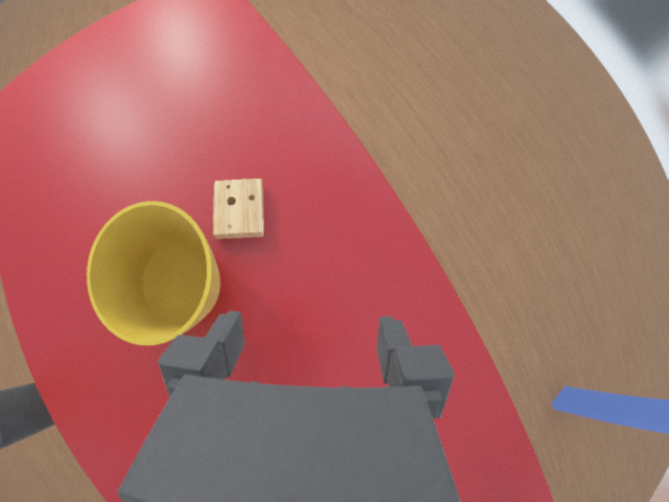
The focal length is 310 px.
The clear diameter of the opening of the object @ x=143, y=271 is 113 millimeters.
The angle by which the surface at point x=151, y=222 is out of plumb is 7°.
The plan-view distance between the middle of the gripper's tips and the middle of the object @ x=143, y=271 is 137 millimeters.
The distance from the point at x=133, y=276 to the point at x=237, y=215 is 134 millimeters.
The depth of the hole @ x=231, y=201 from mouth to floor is 17 millimeters.
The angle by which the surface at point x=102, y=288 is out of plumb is 6°.
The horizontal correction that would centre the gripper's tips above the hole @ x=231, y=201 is 147 millimeters.
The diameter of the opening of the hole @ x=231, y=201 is 11 millimeters.
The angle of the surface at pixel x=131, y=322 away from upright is 7°.
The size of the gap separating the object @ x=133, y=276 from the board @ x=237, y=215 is 14 millimeters.
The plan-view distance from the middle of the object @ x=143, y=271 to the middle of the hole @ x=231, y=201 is 106 millimeters.
